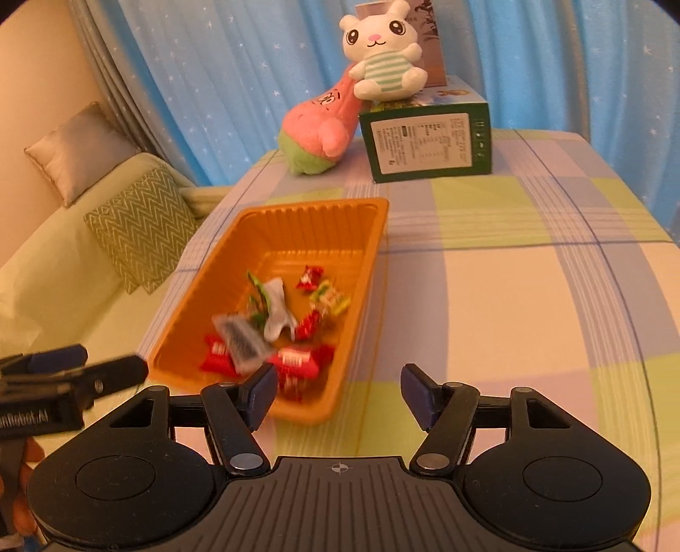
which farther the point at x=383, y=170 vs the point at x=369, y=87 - the point at x=383, y=170
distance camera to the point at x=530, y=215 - 37.9 cm
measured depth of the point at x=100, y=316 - 106.1 cm
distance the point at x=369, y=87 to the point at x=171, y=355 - 45.4 cm
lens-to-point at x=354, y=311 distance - 27.0 cm
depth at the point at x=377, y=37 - 36.8 cm
